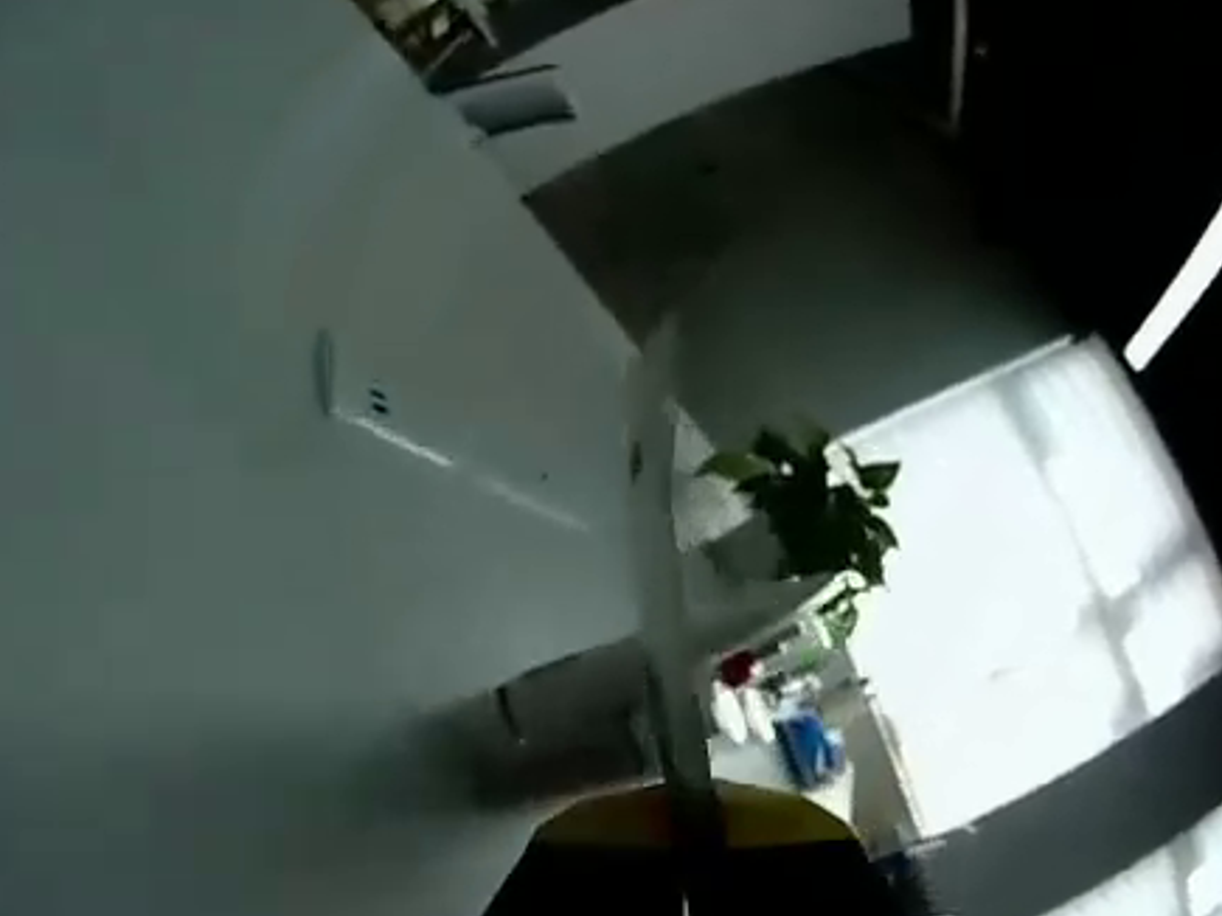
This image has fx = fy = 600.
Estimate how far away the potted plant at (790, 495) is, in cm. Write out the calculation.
Actual span ~ 35.7 cm
Edges: (729, 452), (883, 560)
Apparent span = sqrt((883 - 729)**2 + (560 - 452)**2) = 188 px
Depth = focal length * actual span / apparent span = 600 * 35.7 / 188 = 113.9 cm
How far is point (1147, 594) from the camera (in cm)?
214.2
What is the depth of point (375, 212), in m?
0.354
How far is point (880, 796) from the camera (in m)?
2.215
